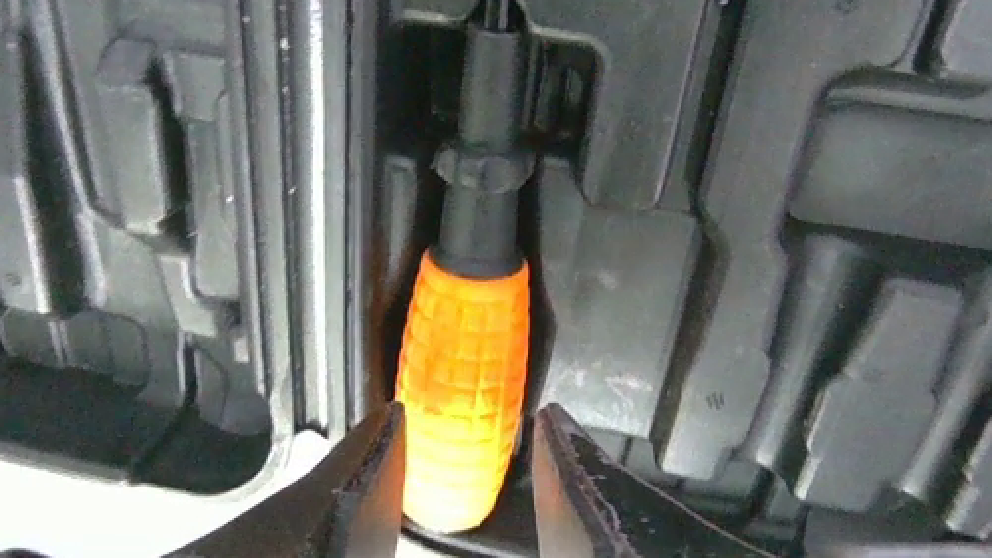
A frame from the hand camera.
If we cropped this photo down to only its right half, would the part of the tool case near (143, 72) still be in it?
no
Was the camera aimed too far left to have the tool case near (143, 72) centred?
no
